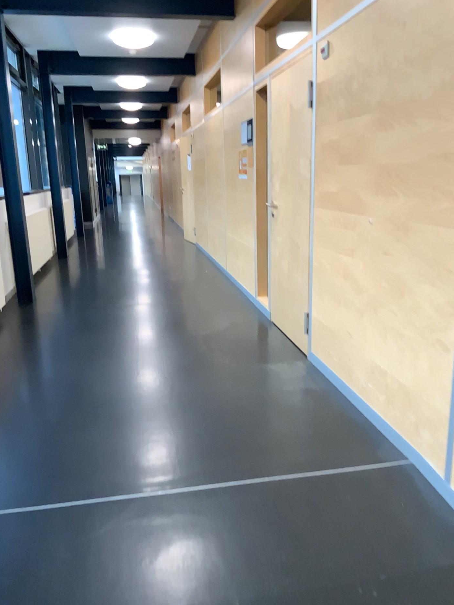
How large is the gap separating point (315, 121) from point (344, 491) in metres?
2.28

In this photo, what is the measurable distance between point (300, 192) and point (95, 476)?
7.62ft

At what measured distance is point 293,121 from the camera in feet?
12.5

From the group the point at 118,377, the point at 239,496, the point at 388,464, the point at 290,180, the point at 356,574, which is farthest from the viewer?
the point at 290,180

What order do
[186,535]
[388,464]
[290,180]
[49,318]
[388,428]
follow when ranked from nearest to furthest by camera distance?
1. [186,535]
2. [388,464]
3. [388,428]
4. [290,180]
5. [49,318]

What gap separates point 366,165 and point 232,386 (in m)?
1.55

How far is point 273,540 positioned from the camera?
192 cm

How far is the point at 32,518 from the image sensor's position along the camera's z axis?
2.04 meters

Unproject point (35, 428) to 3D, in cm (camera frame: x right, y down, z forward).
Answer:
(-102, 67, 276)

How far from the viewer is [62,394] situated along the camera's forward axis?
3194mm

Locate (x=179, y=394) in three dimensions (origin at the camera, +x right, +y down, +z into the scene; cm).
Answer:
(-29, 56, 318)

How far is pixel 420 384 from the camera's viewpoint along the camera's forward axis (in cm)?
226

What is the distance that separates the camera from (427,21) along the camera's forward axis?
2.03 meters

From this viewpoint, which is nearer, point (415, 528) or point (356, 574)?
point (356, 574)

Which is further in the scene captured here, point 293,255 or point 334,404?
point 293,255

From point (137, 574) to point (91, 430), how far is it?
106 centimetres

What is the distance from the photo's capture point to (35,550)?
188 centimetres

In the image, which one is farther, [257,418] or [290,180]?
[290,180]

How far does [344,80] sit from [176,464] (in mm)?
2204

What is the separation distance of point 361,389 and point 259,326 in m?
1.85

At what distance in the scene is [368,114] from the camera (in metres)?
2.55

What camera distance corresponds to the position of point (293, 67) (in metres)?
3.84

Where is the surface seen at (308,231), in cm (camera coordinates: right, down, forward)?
(56, -49, 357)
